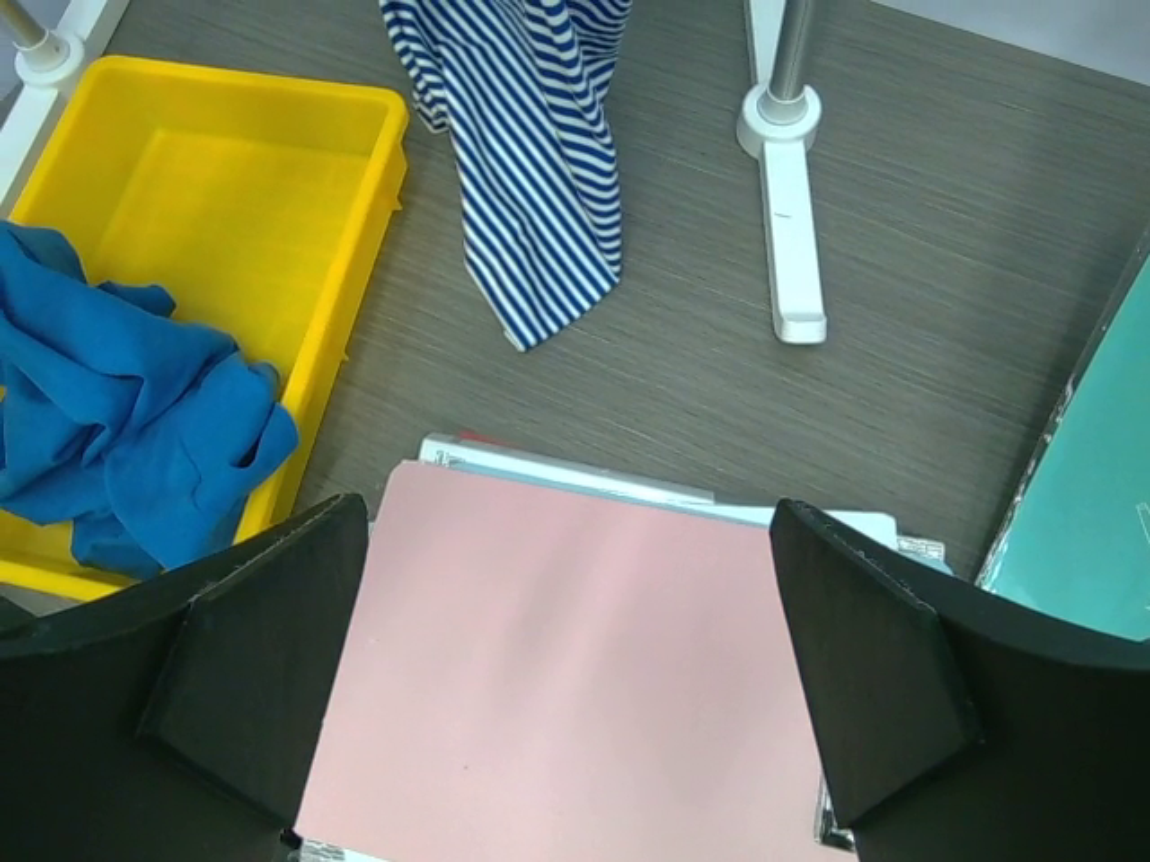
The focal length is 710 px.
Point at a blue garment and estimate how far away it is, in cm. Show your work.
Location: (141, 426)
Endpoints: (23, 515), (172, 302)
Size in pixels = sqrt((172 - 23)^2 + (515 - 302)^2) = 260 px
Real size ≈ 16.5 cm
Distance = focal length * real size / size in pixels = 710 * 16.5 / 260 = 45.1 cm
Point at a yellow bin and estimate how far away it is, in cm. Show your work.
Location: (238, 189)
Endpoints: (14, 209), (351, 328)
Size in pixels = sqrt((351 - 14)^2 + (328 - 209)^2) = 357 px
Real size ≈ 24.9 cm
Distance = focal length * real size / size in pixels = 710 * 24.9 / 357 = 49.5 cm
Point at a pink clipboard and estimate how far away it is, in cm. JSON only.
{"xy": [568, 677], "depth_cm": 39.9}
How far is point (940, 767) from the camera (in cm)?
8.1
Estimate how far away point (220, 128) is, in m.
0.548
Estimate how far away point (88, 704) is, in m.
0.066
